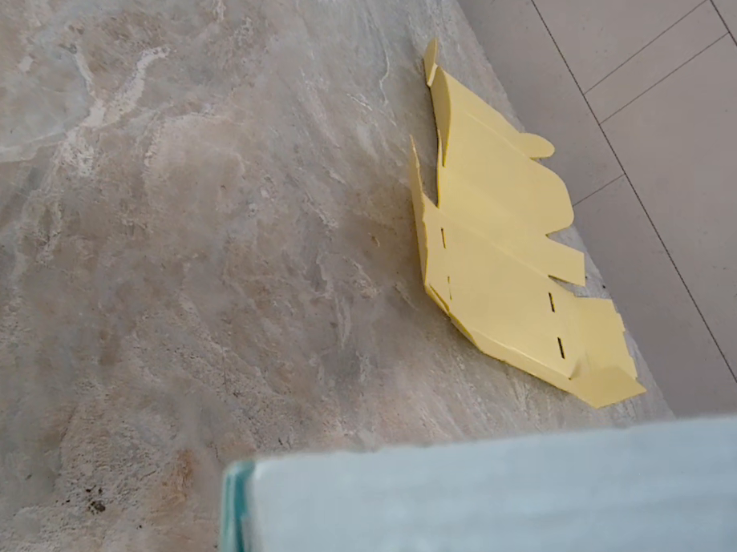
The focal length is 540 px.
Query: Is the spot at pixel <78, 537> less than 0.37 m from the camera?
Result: yes
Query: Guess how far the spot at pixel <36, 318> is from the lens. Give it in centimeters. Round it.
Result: 21
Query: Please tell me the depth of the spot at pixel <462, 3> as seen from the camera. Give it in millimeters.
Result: 792
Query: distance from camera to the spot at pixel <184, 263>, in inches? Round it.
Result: 11
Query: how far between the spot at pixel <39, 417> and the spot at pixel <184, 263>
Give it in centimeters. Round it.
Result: 11
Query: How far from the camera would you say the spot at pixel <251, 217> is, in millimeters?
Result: 329
